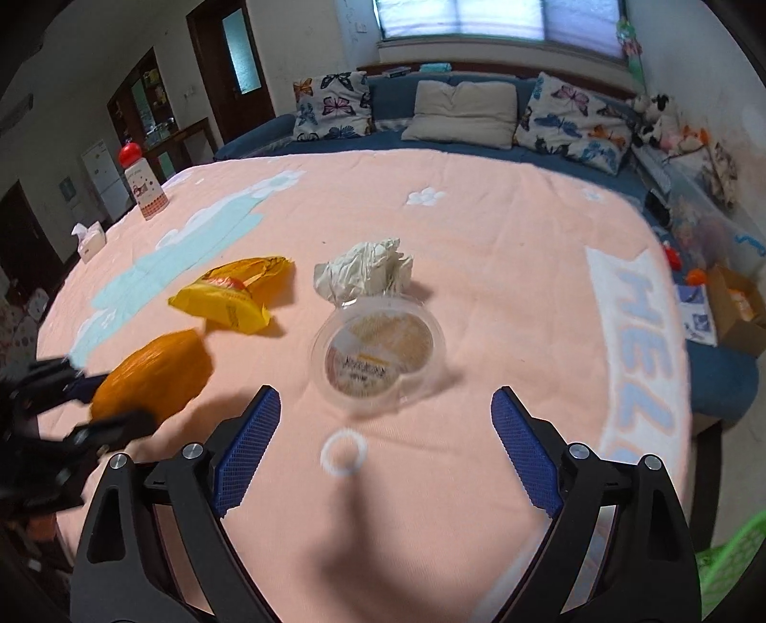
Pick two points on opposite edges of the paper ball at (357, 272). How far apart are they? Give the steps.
Physical span: about 6.6 cm
Endpoints: (313, 282), (412, 261)
Apparent span = sqrt((412 - 313)^2 + (282 - 261)^2) = 101 px
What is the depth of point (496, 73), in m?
1.275
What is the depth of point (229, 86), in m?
2.016
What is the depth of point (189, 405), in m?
0.176
